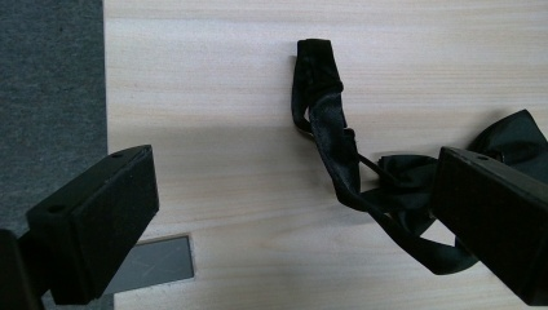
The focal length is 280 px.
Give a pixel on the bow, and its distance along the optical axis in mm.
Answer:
(509, 132), 165 mm

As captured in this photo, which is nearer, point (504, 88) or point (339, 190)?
point (339, 190)

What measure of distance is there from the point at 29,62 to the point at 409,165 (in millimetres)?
1019

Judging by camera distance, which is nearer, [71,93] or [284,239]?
[284,239]

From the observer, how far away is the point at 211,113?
149 mm

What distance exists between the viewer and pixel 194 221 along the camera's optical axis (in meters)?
0.145

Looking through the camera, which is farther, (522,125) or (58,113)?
(58,113)

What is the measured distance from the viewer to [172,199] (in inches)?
5.65

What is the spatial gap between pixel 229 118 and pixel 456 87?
0.142m

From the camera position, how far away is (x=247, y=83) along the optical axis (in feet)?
0.499

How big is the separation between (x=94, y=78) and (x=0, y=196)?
0.415 meters

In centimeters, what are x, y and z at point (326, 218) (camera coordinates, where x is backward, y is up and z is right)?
(-15.7, -3.6, 2.9)

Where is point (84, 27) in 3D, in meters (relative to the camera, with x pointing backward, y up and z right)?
(-0.802, 0.368, -0.546)

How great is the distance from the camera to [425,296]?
0.543 feet

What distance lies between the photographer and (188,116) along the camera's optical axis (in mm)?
146

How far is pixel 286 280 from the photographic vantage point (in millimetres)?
152

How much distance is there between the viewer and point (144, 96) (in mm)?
143

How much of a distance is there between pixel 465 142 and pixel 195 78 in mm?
166
